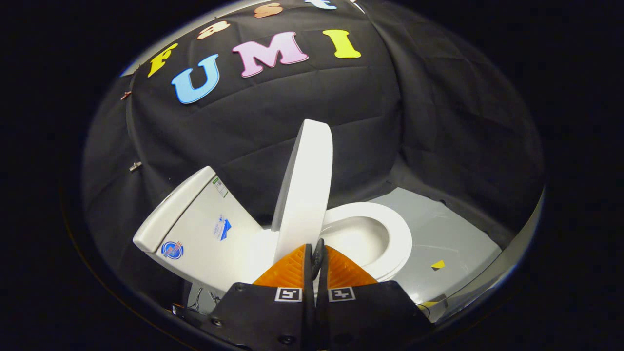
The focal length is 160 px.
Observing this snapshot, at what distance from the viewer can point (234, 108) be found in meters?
0.64

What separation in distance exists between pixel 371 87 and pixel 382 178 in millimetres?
693

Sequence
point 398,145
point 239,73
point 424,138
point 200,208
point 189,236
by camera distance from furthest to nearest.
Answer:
point 398,145
point 424,138
point 239,73
point 200,208
point 189,236

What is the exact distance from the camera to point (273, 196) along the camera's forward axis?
93.7 centimetres

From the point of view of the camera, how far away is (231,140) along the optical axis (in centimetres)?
71.6

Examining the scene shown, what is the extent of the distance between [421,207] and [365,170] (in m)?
0.43

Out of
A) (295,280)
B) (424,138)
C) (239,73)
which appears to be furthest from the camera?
(424,138)

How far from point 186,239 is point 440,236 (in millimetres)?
882

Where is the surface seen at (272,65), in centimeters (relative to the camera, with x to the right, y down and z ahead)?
(-21.8, -66.7, 56.4)

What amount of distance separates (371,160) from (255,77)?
864mm

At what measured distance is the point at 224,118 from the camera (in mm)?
646

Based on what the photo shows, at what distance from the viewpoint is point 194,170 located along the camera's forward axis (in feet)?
2.41

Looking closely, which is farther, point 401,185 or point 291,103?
point 401,185

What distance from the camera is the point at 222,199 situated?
392 mm

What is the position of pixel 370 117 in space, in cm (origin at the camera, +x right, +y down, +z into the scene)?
(30.7, -42.1, 80.3)

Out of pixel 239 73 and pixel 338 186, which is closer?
pixel 239 73

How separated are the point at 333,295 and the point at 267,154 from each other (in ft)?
2.69

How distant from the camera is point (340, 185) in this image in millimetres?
991

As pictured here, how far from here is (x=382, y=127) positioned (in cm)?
85.2

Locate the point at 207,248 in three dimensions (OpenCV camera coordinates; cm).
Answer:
(-23.5, 16.5, 25.6)

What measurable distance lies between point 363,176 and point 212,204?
0.88 m

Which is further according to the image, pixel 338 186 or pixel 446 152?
pixel 338 186

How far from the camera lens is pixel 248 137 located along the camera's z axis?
0.73 m
